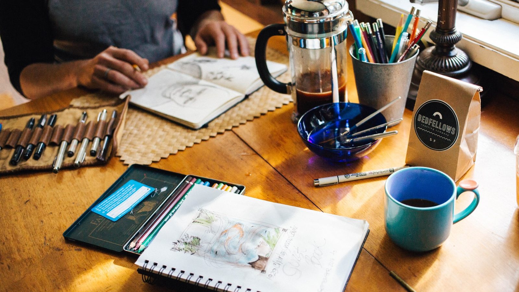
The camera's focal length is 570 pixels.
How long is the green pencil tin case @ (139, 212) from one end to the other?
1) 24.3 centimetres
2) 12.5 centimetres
1
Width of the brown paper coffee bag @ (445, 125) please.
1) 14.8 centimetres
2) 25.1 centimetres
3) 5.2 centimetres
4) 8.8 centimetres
4
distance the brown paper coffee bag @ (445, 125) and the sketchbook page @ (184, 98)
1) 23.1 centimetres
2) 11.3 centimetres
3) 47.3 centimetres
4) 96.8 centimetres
3
